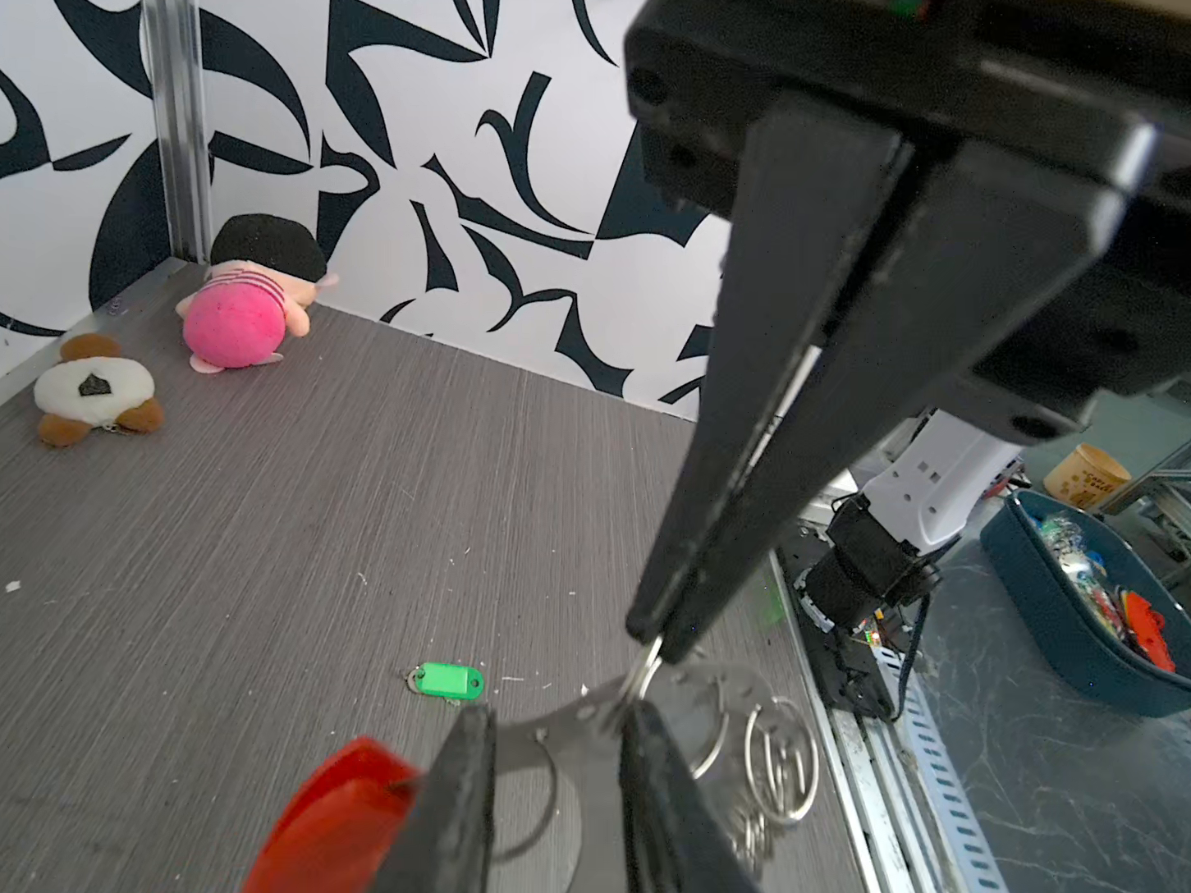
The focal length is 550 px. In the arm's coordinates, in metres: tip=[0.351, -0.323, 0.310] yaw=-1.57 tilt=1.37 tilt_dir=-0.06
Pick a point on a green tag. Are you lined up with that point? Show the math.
Green tag: pixel (438, 678)
Spot straight below the gripper: below the picture
Gap right in the picture ≈ -0.001 m
Gap up in the picture ≈ 0.162 m
Picture right, in the arm's axes = (cos(yaw), sin(yaw)) = (cos(-1.57), sin(-1.57)) = (0.001, -1.000)
Picture up, in the arm's axes = (-sin(yaw), cos(yaw)) = (1.000, 0.001)
Move = gap right · picture right + gap up · picture up = -0.001 · (0.001, -1.000) + 0.162 · (1.000, 0.001) = (0.162, 0.001) m
Target = tip + move = (0.351, -0.323) + (0.162, 0.001) = (0.513, -0.322) m
Distance to move = √(0.162² + 0.001²) = 0.162 m
Lined up (within 0.02 m)? 0.162 ≥ 0.02, so no
